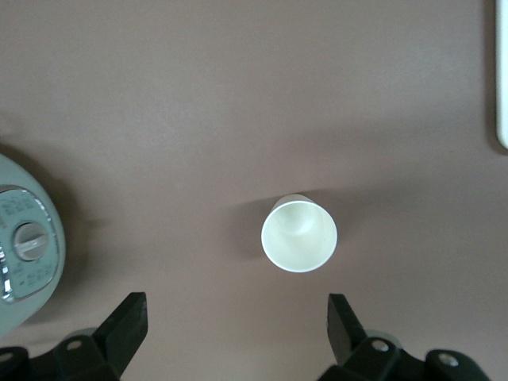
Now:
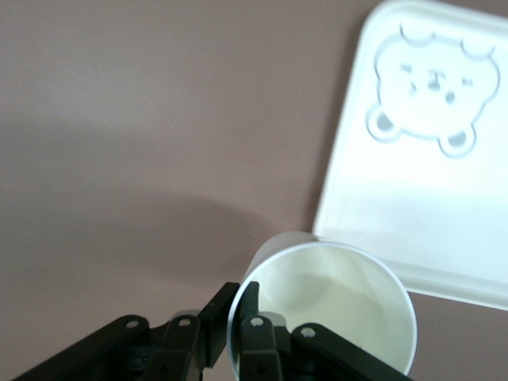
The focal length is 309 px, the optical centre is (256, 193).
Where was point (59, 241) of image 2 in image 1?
[329, 201]
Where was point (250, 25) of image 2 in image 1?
[413, 12]
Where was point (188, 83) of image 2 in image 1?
[384, 67]
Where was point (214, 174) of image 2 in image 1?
[417, 119]
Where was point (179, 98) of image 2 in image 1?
[381, 79]
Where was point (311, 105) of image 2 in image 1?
[469, 48]
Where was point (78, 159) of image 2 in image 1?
[327, 144]
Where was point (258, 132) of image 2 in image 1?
[438, 80]
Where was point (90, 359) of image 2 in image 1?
on the gripper
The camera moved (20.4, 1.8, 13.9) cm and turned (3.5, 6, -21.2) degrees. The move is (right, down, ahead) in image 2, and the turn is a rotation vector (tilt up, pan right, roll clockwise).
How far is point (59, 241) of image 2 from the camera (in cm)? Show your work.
Same point in image 1: (329, 201)
Lens distortion: small
Corrected for the turn = (329, 201) rotated by (-3.5, -6, 21.2) degrees = (285, 239)
Shift in x = 285 - 59 = 226 px
Pixels from centre = 285 - 256 = 29 px
Depth = (focal length * move right - pixels from centre * move ahead) / shift = (309 * 20.4 - 29 * 13.9) / 226 = (6303.6 - 403.1) / 226 = 5900.5 / 226 = 26.1 cm
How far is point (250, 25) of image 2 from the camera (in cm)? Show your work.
Same point in image 1: (413, 12)
Lens distortion: small
Corrected for the turn = (413, 12) rotated by (-3.5, -6, 21.2) degrees = (418, 102)
Shift in x = 418 - 250 = 168 px
Pixels from centre = 418 - 256 = 162 px
Depth = (focal length * move right - pixels from centre * move ahead) / shift = (309 * 20.4 - 162 * 13.9) / 168 = (6303.6 - 2251.8) / 168 = 4051.8 / 168 = 24.1 cm
